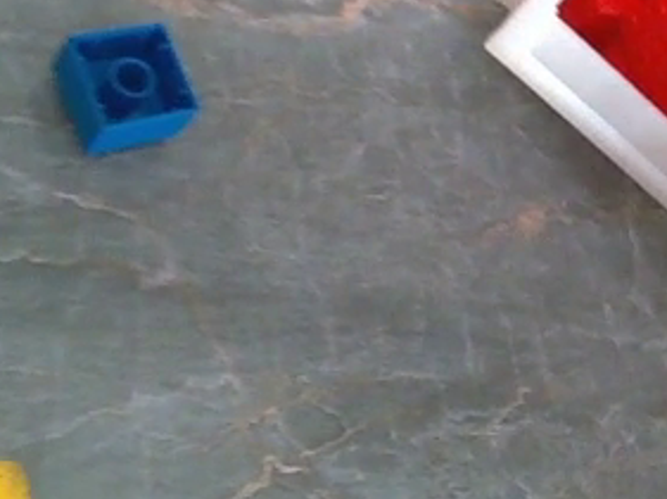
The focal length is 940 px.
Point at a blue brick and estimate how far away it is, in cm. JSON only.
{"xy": [124, 86], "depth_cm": 29.1}
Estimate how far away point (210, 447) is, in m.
0.28
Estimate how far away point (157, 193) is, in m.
0.30
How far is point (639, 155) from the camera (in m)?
0.40
